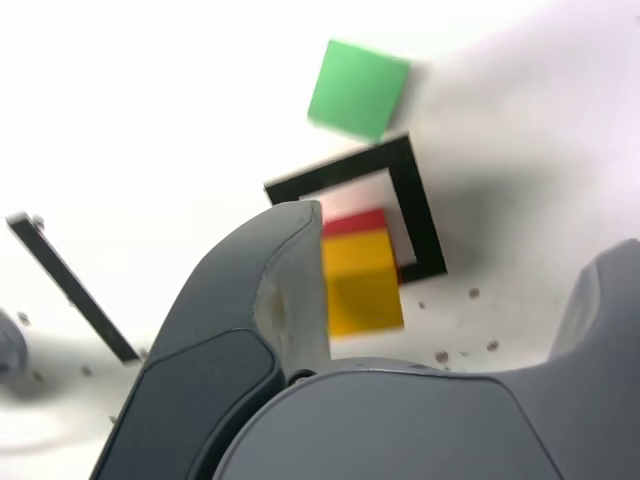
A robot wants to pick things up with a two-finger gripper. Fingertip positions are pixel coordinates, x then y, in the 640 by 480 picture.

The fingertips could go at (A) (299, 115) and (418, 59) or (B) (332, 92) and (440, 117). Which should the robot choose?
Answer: A

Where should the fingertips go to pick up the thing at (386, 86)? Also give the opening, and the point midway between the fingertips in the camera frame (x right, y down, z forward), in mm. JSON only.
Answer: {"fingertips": [[300, 66], [407, 103]], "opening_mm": 62, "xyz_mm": [21, -86, 215]}

